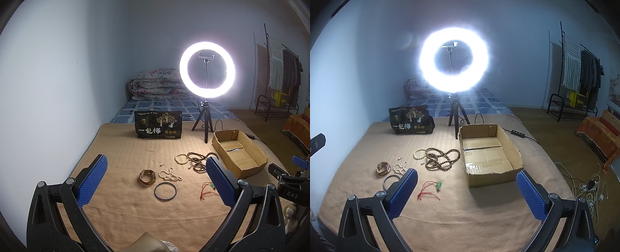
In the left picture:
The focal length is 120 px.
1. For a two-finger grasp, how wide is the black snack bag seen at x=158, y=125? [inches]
5.4 in
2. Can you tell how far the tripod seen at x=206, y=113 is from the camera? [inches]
21.6 in
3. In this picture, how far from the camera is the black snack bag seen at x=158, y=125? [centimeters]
58.9 cm
